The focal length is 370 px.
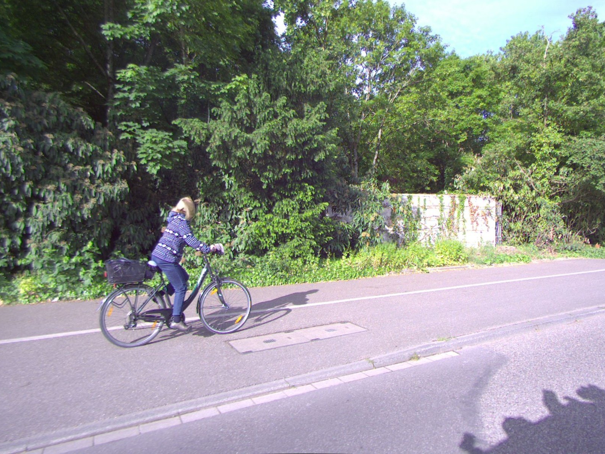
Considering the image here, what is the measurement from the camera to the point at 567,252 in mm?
14111

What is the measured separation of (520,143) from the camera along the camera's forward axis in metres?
19.0

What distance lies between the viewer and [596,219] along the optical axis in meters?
18.0

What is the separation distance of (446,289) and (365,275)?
7.07 feet

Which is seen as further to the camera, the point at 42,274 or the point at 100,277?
the point at 42,274

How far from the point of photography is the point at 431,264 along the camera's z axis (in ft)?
35.3

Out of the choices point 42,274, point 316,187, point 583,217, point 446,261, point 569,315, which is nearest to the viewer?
point 569,315

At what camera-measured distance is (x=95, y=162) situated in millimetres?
7397

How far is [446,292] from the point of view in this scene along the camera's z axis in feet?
24.0

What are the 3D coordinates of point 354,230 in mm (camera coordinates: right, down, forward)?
(1585, 105, 11225)

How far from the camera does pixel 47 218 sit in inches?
269

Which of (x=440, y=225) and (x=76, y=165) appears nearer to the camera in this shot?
(x=76, y=165)

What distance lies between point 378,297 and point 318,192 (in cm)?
360

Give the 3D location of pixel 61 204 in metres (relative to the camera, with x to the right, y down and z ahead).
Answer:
(-4.35, -0.40, 6.80)

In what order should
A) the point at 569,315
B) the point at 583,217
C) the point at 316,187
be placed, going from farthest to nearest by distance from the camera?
the point at 583,217
the point at 316,187
the point at 569,315

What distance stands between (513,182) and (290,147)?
1953 centimetres

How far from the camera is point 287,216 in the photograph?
8.89m

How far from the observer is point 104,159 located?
24.8 feet

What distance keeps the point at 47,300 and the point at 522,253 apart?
13.4 metres

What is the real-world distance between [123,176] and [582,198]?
740 inches

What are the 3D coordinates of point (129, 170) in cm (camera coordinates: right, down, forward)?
(-362, -115, 789)

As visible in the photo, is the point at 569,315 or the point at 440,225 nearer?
the point at 569,315

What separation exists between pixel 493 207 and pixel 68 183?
58.6 ft
